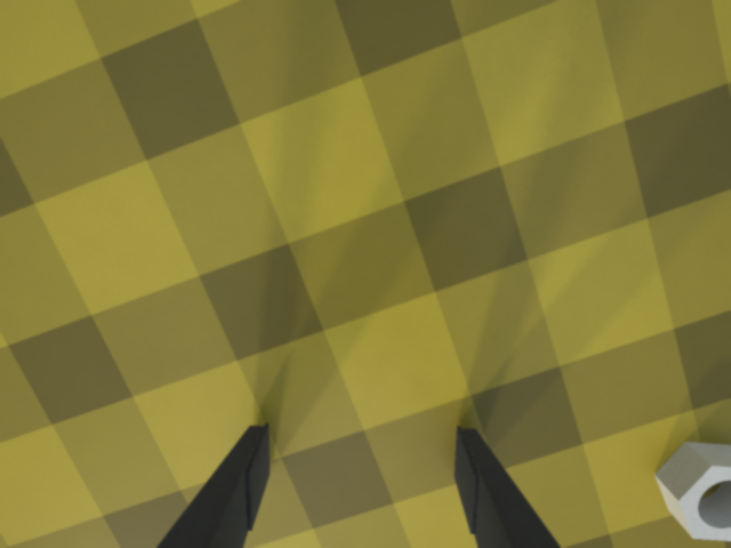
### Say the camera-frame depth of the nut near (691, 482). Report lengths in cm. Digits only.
12

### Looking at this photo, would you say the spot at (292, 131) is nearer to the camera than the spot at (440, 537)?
Yes.

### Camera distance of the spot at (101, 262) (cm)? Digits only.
11

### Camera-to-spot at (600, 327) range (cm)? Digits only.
12

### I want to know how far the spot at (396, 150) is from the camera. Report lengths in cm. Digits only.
11

